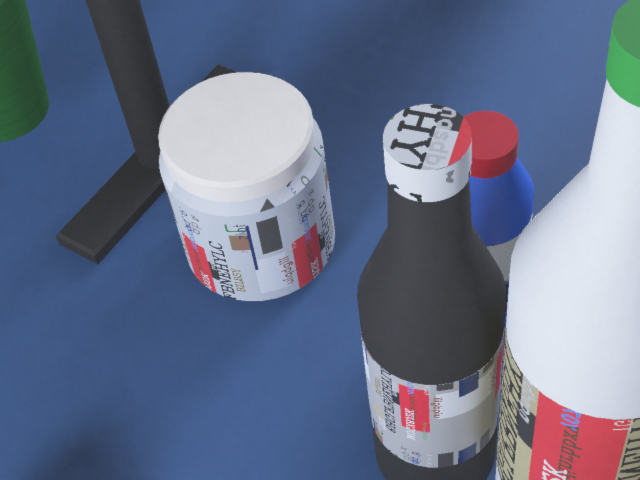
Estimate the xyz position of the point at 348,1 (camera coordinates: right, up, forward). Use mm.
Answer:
(19, 162, 777)

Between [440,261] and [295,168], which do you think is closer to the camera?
[440,261]

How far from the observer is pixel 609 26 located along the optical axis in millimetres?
739

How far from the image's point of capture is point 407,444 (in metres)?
0.509

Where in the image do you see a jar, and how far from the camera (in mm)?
(248,185), 555 mm

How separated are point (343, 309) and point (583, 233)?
10.80 inches

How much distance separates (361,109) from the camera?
715 mm

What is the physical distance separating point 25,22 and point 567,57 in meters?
0.334

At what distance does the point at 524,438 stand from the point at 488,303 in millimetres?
58

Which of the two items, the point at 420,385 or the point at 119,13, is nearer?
the point at 420,385

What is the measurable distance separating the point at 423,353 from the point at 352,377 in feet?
0.526

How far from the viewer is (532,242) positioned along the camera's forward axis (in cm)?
39.2

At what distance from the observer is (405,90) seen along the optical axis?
2.367 ft

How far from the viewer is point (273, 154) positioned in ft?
1.846

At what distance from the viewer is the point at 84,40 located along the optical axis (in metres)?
0.777

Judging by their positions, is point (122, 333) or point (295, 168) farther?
point (122, 333)

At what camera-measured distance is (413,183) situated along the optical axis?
38.6 centimetres

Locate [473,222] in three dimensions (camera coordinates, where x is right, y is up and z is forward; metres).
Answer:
(0.072, 0.008, 0.536)
